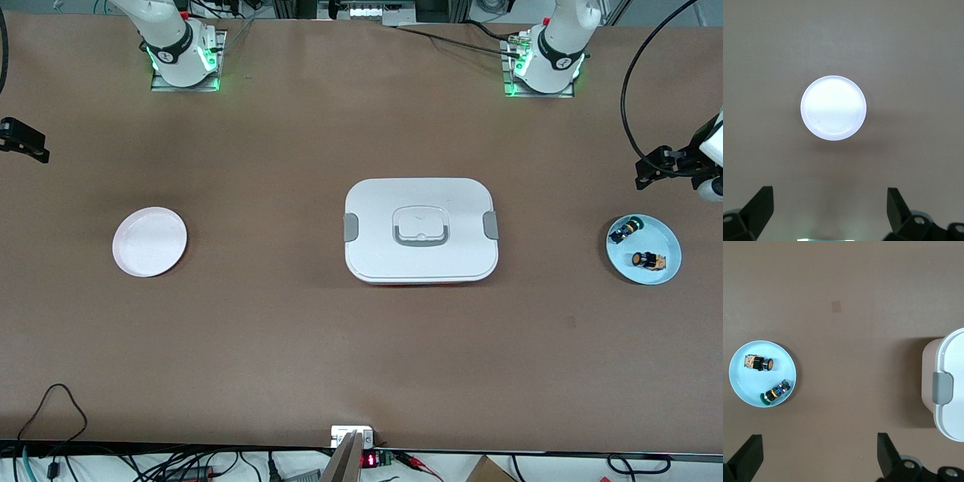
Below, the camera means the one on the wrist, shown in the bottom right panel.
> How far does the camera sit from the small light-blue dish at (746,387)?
53.4 centimeters
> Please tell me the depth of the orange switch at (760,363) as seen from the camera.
50.0 centimeters
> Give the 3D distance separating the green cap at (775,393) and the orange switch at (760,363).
8.7 centimeters
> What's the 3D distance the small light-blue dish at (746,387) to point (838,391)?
26.0 centimeters
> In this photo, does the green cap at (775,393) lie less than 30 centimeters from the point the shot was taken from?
nope
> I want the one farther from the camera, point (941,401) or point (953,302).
point (953,302)
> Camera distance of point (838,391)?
54.9 centimeters
